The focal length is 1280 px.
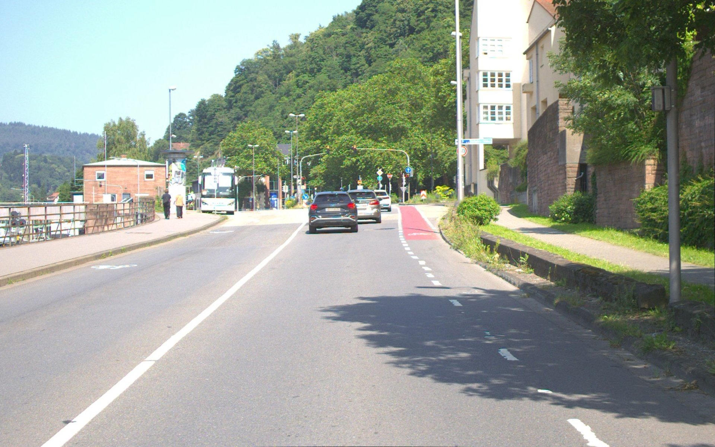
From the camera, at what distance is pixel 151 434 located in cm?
815

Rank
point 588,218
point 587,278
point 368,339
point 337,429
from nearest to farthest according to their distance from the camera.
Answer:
point 337,429 → point 368,339 → point 587,278 → point 588,218

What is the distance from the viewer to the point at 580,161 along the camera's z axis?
43829mm

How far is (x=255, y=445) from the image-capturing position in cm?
782

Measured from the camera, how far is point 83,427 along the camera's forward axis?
27.5 feet

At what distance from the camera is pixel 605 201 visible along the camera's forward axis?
38.9 m

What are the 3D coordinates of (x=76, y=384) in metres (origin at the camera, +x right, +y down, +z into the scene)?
(-2.23, 1.32, 10.21)

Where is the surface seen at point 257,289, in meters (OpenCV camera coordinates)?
(-1.51, 1.09, 19.85)

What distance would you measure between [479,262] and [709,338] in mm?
14503

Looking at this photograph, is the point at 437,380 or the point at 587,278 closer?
the point at 437,380

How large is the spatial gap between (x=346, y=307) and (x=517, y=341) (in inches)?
158

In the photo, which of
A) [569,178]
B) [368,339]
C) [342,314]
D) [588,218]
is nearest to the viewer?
[368,339]

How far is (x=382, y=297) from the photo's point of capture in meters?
18.2

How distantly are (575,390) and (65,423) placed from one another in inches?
151

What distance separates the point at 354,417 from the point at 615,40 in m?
5.95

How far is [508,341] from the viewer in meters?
13.0

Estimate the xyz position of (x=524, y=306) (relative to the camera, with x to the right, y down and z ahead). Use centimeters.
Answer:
(223, 114, 1676)

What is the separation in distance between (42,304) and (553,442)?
1202 centimetres

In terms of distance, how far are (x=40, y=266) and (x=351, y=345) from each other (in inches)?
586

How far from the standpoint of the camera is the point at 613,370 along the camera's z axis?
1093 centimetres

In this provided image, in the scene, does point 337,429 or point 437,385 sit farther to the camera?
point 437,385

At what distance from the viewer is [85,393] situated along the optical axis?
9.76 metres

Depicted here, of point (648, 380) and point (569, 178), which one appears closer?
point (648, 380)
